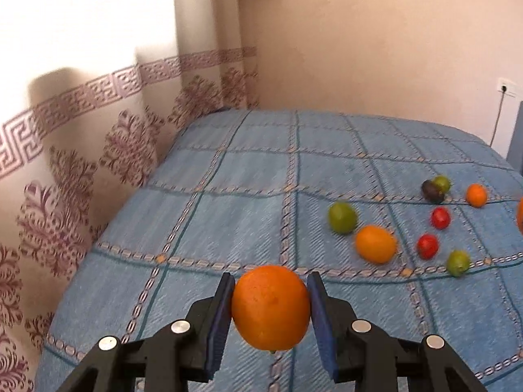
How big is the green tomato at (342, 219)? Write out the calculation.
Actual size ≈ 3.5 cm
Endpoints: (342, 202), (342, 234)
Apparent size = 234 - 202 = 32 px
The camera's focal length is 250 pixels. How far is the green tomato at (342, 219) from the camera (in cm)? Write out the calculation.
Distance from the camera = focal length · actual size / apparent size = 250 · 3.5 / 32 = 27.3 cm
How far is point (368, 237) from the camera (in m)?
0.230
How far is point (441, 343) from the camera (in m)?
0.057
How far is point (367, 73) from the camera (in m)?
1.070
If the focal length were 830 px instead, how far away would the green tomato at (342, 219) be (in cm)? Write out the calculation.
Distance from the camera = focal length · actual size / apparent size = 830 · 3.5 / 32 = 90.8 cm
